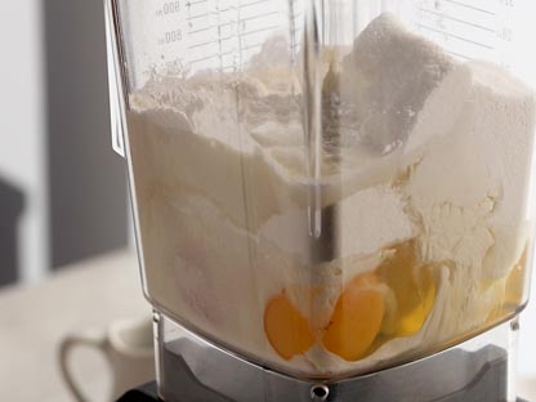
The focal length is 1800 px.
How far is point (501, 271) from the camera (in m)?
0.739
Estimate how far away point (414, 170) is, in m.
0.691
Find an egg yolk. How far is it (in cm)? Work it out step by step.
Pixel: (356, 317)
Edges: (340, 356), (374, 273)
Size in pixels = sqrt((374 - 340)**2 + (356 - 273)**2) = 90 px
True size ~ 3.4 cm
Distance from the camera = focal length * true size / size in pixels = 1800 * 3.4 / 90 = 68.0 cm
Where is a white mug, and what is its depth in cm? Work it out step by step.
Pixel: (117, 354)
Edges: (67, 385), (152, 333)
Size in pixels = sqrt((152 - 67)**2 + (385 - 333)**2) = 100 px
True size ~ 5.0 cm
Distance from the camera = focal length * true size / size in pixels = 1800 * 5.0 / 100 = 90.0 cm
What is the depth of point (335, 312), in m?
0.691
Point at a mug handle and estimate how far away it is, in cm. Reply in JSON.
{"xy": [67, 373], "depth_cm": 92.9}
